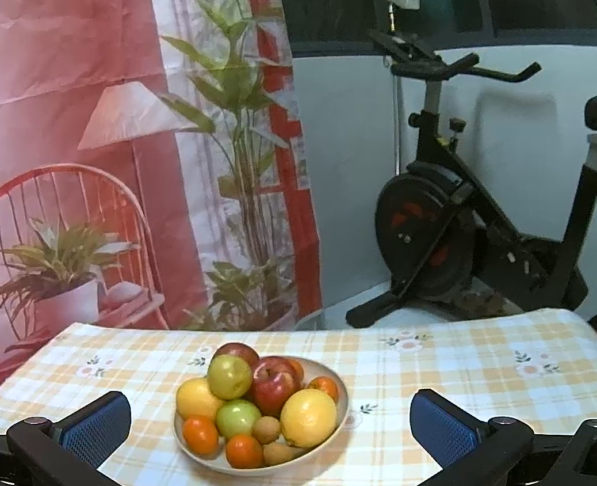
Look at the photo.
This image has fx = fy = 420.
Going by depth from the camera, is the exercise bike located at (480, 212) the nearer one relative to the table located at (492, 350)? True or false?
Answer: False.
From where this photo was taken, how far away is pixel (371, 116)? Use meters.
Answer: 1.691 m.
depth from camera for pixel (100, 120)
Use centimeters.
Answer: 76.9 cm.
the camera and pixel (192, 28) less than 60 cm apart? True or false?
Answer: False.
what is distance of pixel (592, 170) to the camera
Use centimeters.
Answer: 90.0 cm.
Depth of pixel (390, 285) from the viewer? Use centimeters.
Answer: 179.0 cm.
